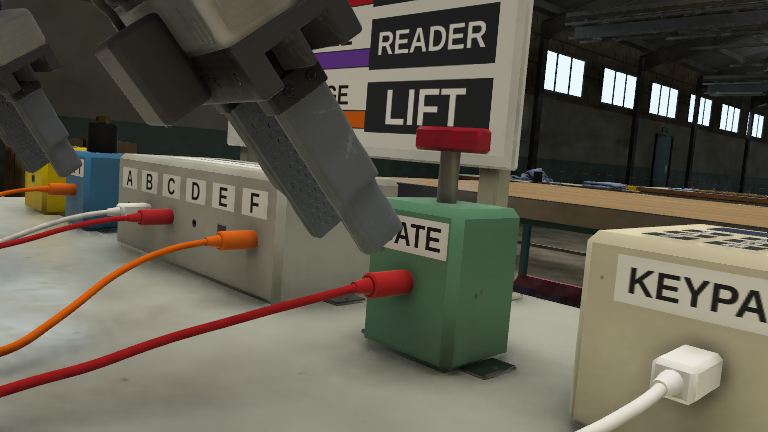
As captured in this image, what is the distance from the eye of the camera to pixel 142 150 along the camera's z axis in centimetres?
876.3

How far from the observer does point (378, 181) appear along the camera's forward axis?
0.513 m

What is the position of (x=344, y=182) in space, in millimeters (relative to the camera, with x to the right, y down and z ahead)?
(-16, -13, 253)

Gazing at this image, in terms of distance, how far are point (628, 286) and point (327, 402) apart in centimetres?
14.3

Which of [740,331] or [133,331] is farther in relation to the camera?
[133,331]

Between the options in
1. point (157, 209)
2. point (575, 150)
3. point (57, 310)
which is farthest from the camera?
point (575, 150)

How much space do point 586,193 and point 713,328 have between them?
9.024ft

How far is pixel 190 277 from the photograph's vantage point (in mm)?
535

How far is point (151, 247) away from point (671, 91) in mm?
22116

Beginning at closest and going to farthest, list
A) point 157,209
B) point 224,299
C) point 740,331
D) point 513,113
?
point 740,331 < point 224,299 < point 513,113 < point 157,209

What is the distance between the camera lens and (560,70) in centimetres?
1568.6

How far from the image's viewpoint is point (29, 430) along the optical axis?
24.6cm

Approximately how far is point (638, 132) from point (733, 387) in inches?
802.65

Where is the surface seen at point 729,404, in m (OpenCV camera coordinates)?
(0.129, 0.071, 0.239)

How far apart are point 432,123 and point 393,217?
12.04 inches

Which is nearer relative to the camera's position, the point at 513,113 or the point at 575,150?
the point at 513,113

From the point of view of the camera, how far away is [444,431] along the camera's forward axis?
10.78 inches

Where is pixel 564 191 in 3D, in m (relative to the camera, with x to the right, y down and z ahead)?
(0.821, -0.112, 2.907)

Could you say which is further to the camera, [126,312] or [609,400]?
[126,312]

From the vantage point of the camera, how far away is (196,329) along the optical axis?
0.954 ft

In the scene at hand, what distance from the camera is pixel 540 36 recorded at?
1491.9cm

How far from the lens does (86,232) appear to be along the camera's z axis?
2.378ft

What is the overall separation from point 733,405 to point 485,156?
313 millimetres
